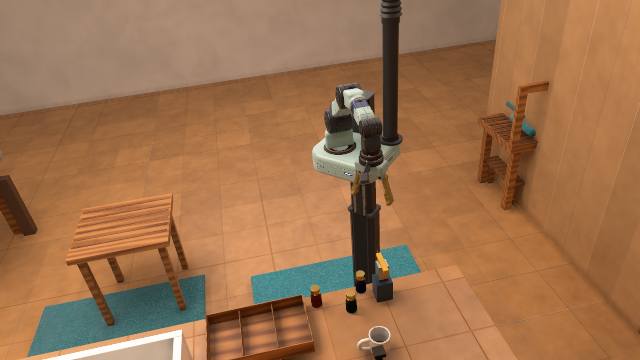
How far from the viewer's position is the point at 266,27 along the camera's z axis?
5.394 meters

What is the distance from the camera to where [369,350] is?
135.1 cm

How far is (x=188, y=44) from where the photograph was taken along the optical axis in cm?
531.9

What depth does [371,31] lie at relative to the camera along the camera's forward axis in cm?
567.1

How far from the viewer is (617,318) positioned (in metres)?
2.500

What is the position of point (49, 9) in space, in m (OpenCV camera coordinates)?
(-2.729, -1.720, 4.853)

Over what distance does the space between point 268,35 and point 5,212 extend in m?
3.222

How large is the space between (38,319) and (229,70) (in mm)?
3512

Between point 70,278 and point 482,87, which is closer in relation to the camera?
point 70,278

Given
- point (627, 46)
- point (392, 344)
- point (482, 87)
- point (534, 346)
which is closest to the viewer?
point (392, 344)

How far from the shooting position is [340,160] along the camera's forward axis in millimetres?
1651

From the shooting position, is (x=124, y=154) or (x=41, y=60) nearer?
(x=124, y=154)

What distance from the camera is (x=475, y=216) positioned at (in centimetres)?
326.3

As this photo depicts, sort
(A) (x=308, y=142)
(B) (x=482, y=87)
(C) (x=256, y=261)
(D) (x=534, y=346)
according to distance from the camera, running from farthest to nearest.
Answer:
(B) (x=482, y=87) > (A) (x=308, y=142) > (C) (x=256, y=261) > (D) (x=534, y=346)

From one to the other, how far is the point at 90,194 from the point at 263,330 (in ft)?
9.691

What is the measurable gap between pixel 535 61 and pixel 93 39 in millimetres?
4374

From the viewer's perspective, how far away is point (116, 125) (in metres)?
4.874

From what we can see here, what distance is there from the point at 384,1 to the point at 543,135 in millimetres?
1877

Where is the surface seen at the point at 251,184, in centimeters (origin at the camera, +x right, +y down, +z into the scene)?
(-54.1, 3.6, 379.7)

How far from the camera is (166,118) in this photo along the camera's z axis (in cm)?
491.7

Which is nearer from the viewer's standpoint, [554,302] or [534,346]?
[534,346]

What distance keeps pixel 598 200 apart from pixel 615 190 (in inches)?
5.72

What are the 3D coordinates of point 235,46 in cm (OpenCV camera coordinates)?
(-95.5, -150.9, 543.7)
